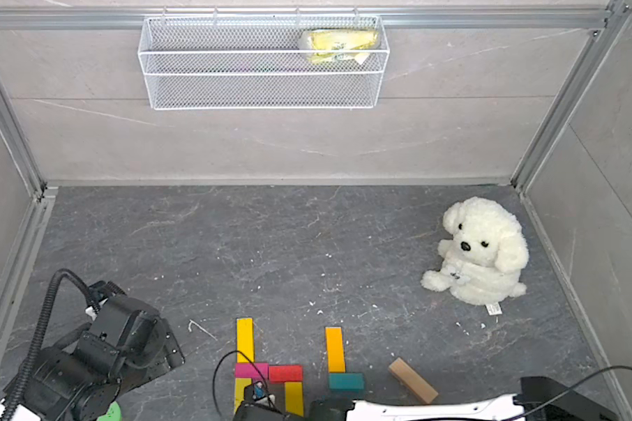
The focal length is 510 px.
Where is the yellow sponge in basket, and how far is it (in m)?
(321, 44), 0.872 m
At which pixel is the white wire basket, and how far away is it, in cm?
(298, 61), 91.3 cm
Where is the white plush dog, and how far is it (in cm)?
(483, 258), 91.0 cm
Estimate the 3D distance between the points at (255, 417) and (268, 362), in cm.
32.9
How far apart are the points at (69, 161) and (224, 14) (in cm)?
54.4
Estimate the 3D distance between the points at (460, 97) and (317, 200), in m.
0.379
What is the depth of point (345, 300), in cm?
102.7
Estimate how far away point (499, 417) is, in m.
0.467
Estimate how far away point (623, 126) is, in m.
0.952
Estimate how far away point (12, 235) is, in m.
1.191
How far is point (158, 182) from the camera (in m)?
1.256
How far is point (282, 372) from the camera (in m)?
0.924
